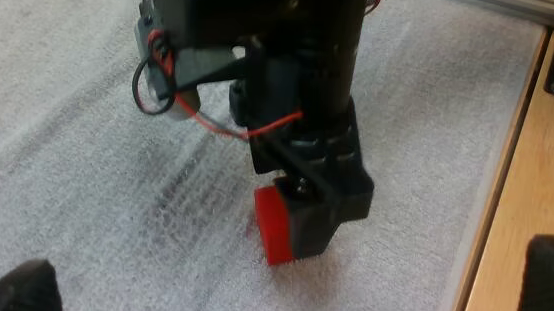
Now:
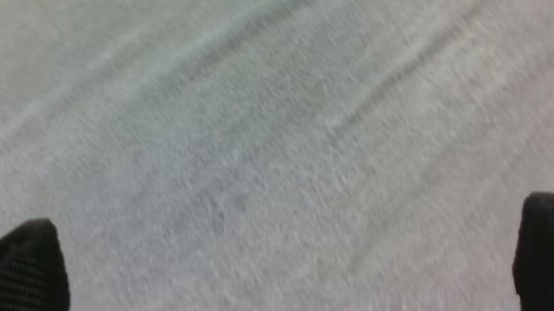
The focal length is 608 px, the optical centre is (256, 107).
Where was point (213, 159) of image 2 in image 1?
[43, 248]
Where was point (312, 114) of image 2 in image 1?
[139, 182]
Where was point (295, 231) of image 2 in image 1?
[135, 300]
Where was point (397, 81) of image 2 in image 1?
[215, 136]
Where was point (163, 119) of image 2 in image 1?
out of view
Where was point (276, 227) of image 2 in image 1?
[116, 301]
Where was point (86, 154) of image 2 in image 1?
out of view
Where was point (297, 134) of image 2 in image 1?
[127, 204]
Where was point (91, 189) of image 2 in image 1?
out of view
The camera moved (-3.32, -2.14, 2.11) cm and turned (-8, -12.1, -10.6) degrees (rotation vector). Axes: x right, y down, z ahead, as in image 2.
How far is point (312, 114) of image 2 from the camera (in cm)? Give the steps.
Match in image 1: (139, 182)
Lens distortion: small
With the camera's turn undone = (139, 182) rotated by (8, 12.1, 10.6) degrees = (265, 86)
Disparity in x = 265 − 312 = -47 px
Pixels from centre = 265 − 256 = 9 px
Depth = (focal length × move right − pixels from centre × move ahead) ÷ disparity = (608 × (-3.32) − 9 × 2.11) ÷ (-47) = (-2018.56 − 18.99) ÷ (-47) = -2037.55 ÷ (-47) = 43.4 cm
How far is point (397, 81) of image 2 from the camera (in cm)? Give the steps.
Match in image 1: (215, 136)
Lens distortion: small
With the camera's turn undone = (215, 136) rotated by (8, 12.1, 10.6) degrees = (347, 55)
Disparity in x = 347 − 397 = -50 px
Pixels from centre = 347 − 256 = 91 px
Depth = (focal length × move right − pixels from centre × move ahead) ÷ disparity = (608 × (-3.32) − 91 × 2.11) ÷ (-50) = (-2018.56 − 192.01) ÷ (-50) = -2210.57 ÷ (-50) = 44.2 cm
